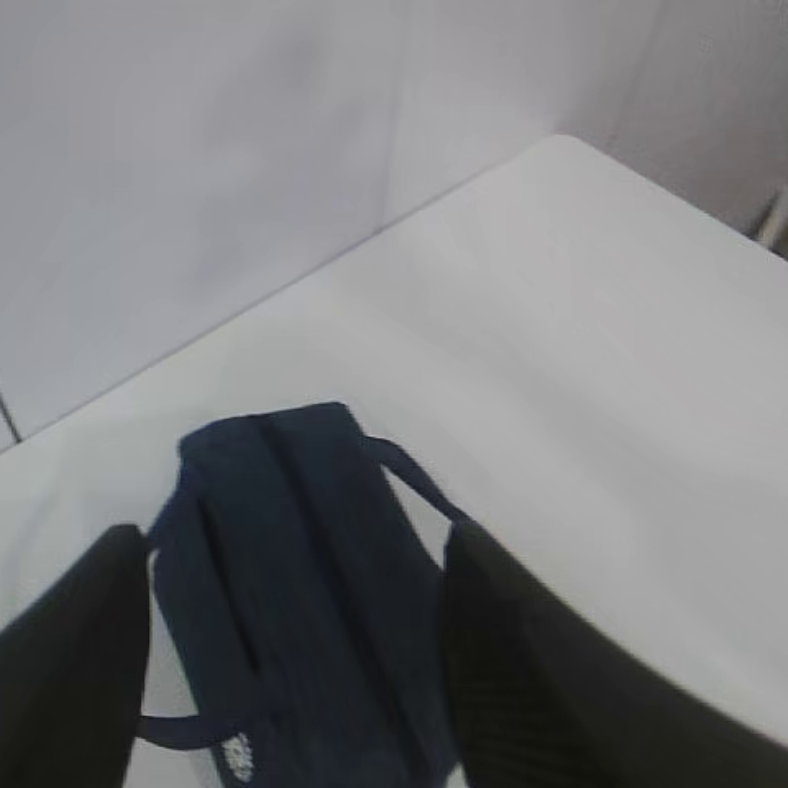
**How far away along the pointing direction is the lunch bag at column 296, row 591 from the gripper fingertips? Report lengths in mm. Use a full sentence.**
Moving straight along its axis, the tool tip reaches the level of the lunch bag at column 296, row 591 after 219 mm.

